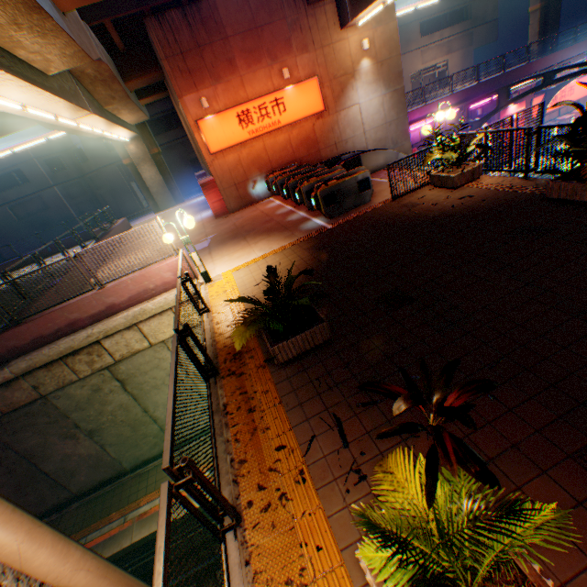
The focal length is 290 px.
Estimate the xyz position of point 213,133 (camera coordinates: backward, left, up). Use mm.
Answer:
(-14844, 4059, 8094)

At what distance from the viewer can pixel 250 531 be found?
3053mm

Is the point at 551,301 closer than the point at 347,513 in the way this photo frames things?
No

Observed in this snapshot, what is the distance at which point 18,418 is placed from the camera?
948 cm

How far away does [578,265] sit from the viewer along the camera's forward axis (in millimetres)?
4711

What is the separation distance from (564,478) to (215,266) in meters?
9.58

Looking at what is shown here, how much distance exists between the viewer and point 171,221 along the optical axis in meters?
21.3

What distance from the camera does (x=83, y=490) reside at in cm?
1140

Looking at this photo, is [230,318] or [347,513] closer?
[347,513]

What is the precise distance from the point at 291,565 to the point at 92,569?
171 centimetres

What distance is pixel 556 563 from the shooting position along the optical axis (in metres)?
2.22

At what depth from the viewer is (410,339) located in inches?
179

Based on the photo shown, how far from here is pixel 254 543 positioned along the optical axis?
296cm

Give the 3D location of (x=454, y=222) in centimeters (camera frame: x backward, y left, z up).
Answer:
(-728, -399, 176)

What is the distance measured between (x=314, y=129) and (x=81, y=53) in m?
11.0

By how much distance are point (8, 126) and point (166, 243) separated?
14.4m

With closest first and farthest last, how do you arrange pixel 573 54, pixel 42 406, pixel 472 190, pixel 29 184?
pixel 472 190, pixel 42 406, pixel 573 54, pixel 29 184

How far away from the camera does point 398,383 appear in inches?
156

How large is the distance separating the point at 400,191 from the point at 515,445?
9.37m

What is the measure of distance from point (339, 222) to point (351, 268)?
3343mm

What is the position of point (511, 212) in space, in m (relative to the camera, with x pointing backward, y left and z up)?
(-6.79, -5.04, 1.88)

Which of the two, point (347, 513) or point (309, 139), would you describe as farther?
point (309, 139)

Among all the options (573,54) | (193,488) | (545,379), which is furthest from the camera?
(573,54)
